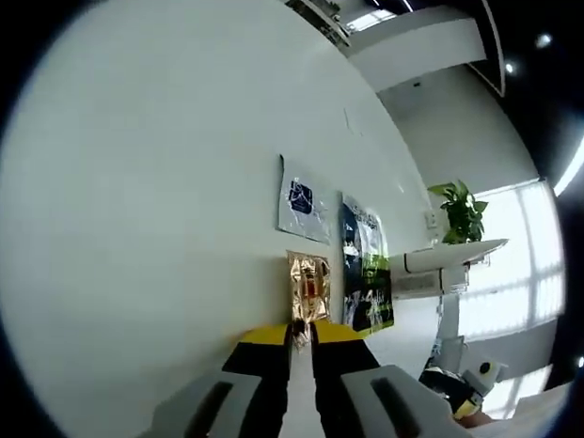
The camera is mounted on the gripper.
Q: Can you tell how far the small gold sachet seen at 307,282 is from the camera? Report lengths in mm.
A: approximately 127 millimetres
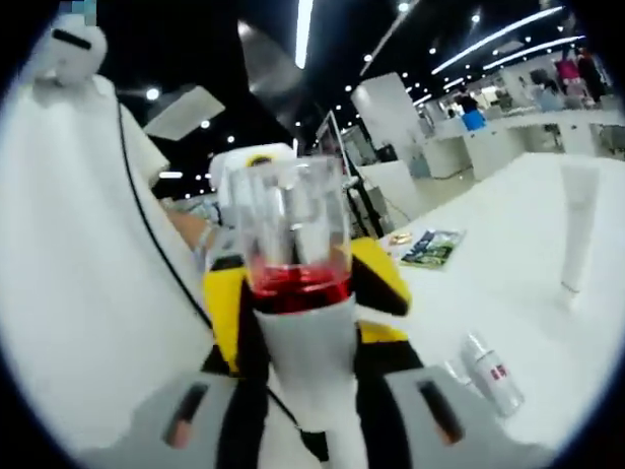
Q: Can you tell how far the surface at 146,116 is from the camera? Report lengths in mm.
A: approximately 1742 millimetres
